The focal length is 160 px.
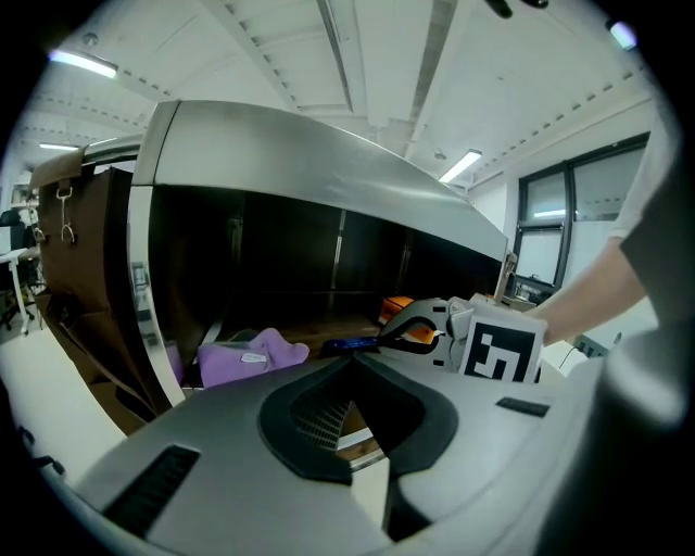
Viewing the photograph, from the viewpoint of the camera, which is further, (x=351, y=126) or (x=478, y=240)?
(x=351, y=126)

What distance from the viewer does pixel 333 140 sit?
12.3cm

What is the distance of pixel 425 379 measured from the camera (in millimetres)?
69

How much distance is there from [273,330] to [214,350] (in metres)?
0.108

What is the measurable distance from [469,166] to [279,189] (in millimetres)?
4130

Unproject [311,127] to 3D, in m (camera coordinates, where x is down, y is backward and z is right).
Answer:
(-0.130, -0.112, -0.033)

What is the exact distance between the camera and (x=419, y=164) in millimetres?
2958

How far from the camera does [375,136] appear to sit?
1.980 meters

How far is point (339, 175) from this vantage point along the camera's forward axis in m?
0.135

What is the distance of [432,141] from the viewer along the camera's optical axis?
6.938ft

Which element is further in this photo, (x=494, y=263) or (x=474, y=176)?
(x=474, y=176)

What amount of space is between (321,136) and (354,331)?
14.13 inches

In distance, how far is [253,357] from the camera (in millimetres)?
201

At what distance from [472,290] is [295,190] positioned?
0.612 m

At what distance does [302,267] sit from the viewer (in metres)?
0.582

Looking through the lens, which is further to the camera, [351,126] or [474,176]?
[474,176]

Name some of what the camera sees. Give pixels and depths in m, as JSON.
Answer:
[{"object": "purple cloth", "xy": [251, 357], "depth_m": 0.199}]

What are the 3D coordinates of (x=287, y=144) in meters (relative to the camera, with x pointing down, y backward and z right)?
(-0.109, -0.109, -0.051)
